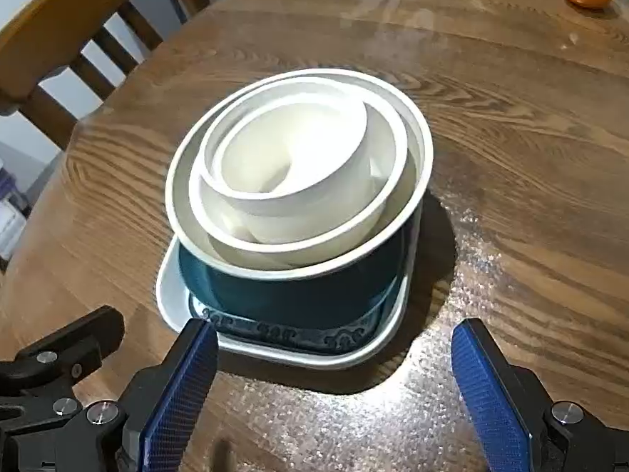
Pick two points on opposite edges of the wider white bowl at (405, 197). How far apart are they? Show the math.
Real size ≈ 13.5 cm
Opposite edges: (168, 215), (430, 134)
Size in the image = sqrt((430 - 168)^2 + (215 - 134)^2) = 274 px
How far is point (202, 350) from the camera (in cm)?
11.0
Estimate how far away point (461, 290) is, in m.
0.230
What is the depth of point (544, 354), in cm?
19.9
